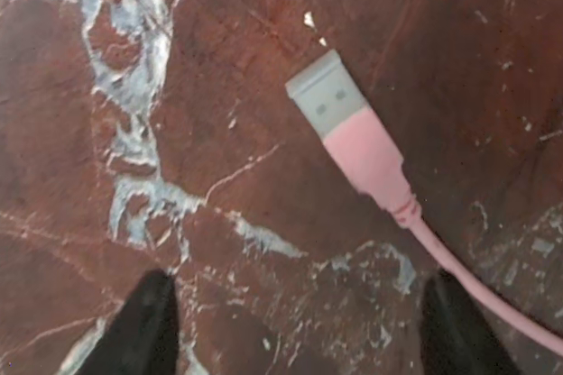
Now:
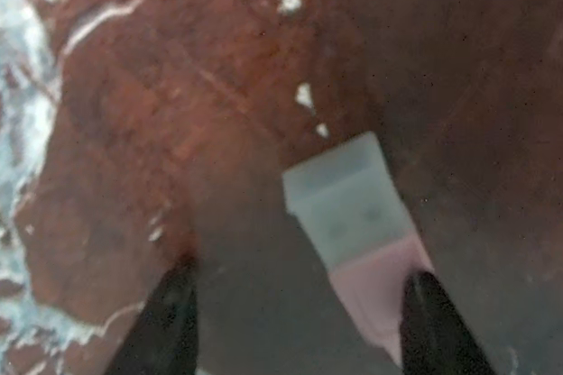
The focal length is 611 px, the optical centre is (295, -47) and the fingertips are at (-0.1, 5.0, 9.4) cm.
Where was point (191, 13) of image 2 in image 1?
out of view
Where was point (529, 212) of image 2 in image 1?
[463, 89]
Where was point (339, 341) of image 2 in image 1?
[359, 202]
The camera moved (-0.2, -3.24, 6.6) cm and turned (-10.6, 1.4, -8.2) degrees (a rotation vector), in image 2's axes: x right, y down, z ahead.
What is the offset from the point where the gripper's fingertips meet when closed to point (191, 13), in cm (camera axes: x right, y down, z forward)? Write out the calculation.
Same point in image 1: out of view, so can't triangulate
Depth by eye ≈ 8.2 cm
Right of the camera = (x - centre x) · depth / focal length = (191 - 295) · 8.2 / 611 = -1.4 cm
Down from the camera = (y - centre y) · depth / focal length = (13 - (-47)) · 8.2 / 611 = 0.8 cm
From the fingertips = (right, down, depth) - fingertips = (-1.4, 0.8, 8.2) - (-0.1, 5.0, 9.4) = (-1.3, -4.2, -1.2) cm
Would closing now pinch that exact spot? no
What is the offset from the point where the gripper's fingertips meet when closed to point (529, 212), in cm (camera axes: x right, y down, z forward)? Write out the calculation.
Same point in image 1: (463, 89)
Lens distortion: small
With the camera's turn undone = (463, 89) rotated by (10.6, -1.4, 8.2) degrees = (430, -6)
Disparity in y = -6 - 212 = -218 px
Pixels from centre = -6 - (-47) = 41 px
Depth = (focal length · move down - pixels from centre · move ahead) / disparity = (611 · (-3.24) - 41 · 6.6) / (-218) = (-1979.64 - 270.6) / (-218) = -2250.24 / (-218) = 10.3 cm
Right of the camera ≈ 3.9 cm
Down from the camera ≈ 4.1 cm
From the fingertips = (right, down, depth) - fingertips = (3.9, 4.1, 10.3) - (-0.1, 5.0, 9.4) = (4.0, -0.9, 0.9) cm
Would closing now pinch that exact spot? maybe
